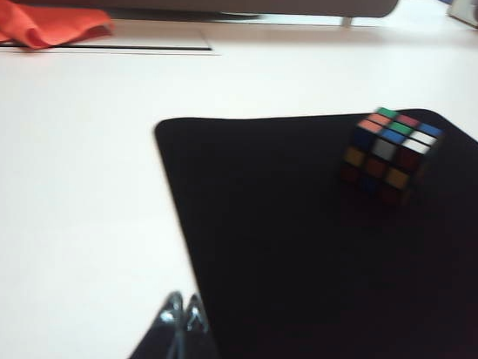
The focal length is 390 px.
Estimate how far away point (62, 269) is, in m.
0.26
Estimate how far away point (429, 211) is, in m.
0.34
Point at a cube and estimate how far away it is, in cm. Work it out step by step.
Location: (392, 145)
Endpoints: (367, 193), (407, 116)
Apparent size = √((407 - 367)² + (193 - 116)²) = 87 px
Physical size ≈ 7.8 cm
Depth = focal length · physical size / apparent size = 390 · 7.8 / 87 = 35.0 cm
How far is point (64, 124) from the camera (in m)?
0.39
